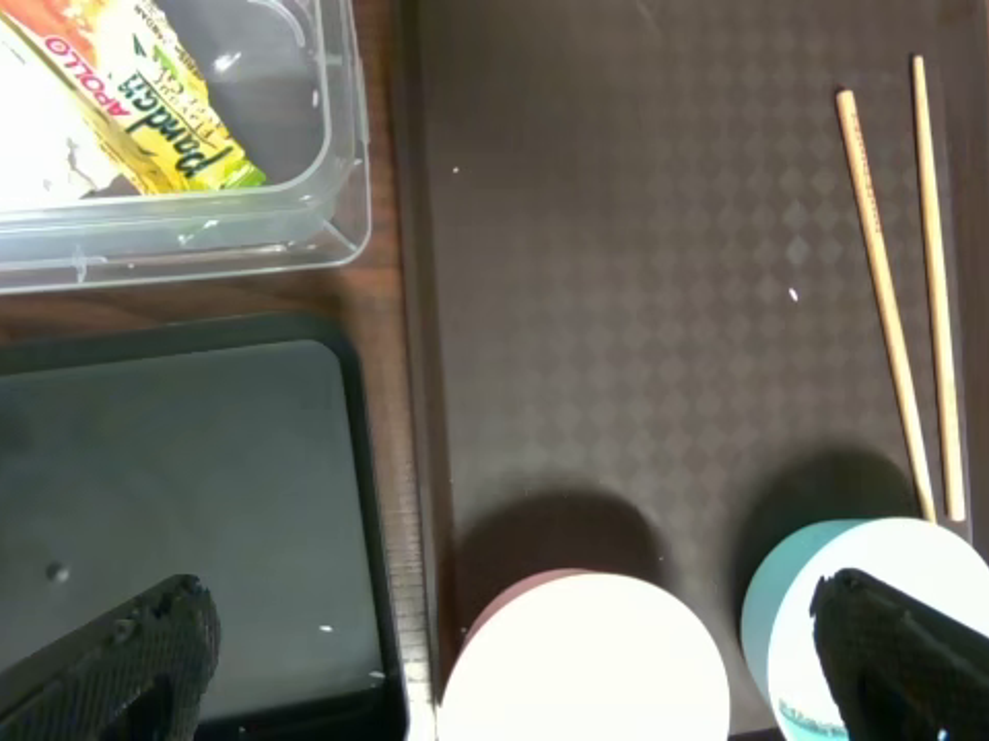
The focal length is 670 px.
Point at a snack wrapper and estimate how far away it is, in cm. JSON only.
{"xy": [104, 42], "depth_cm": 24.1}
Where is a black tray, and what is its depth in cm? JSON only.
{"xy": [130, 460], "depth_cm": 27.6}
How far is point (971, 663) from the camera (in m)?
0.067
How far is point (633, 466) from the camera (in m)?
0.317
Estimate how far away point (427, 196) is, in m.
0.300
